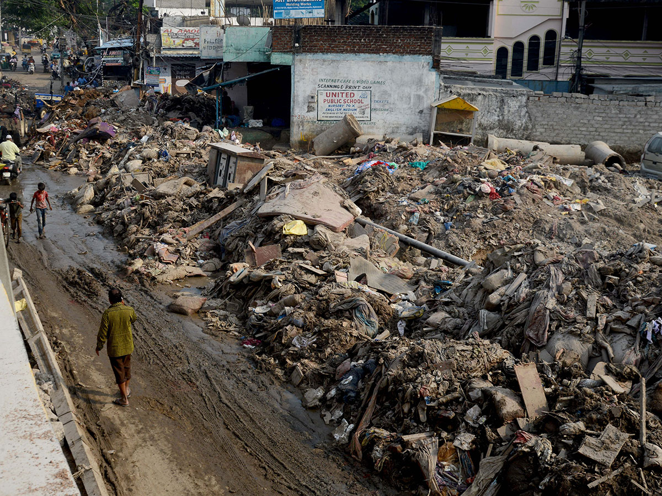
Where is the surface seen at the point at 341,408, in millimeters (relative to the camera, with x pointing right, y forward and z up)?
(121, 6965, -1908)

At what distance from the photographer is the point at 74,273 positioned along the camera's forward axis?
36.4ft

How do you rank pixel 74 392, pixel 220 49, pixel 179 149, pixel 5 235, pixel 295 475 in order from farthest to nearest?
pixel 220 49, pixel 179 149, pixel 5 235, pixel 74 392, pixel 295 475

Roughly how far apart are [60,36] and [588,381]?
44548mm

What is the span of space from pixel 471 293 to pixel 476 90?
13752 millimetres

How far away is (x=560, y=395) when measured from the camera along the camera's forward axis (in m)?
5.89

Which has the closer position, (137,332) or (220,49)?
(137,332)

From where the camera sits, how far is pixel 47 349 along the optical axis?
22.6ft

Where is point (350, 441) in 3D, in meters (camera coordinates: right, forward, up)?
(0.21, 6.38, -2.10)

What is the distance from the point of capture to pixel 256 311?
919 centimetres

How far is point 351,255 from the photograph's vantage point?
10.3 meters

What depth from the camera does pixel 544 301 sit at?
720 cm

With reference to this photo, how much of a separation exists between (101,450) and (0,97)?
31435 mm

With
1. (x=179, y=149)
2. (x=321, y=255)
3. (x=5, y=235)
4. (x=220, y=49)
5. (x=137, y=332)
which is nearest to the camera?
(x=137, y=332)

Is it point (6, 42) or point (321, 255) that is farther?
point (6, 42)

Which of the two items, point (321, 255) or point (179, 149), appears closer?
point (321, 255)

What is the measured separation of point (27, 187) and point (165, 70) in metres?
18.0

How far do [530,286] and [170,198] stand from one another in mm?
9400

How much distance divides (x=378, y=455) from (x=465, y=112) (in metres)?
16.3

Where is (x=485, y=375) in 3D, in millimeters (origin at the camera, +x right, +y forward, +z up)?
(1699, 6469, -1407)

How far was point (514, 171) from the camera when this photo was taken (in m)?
14.2

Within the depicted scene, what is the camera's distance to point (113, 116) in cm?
2636

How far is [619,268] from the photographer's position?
7582mm
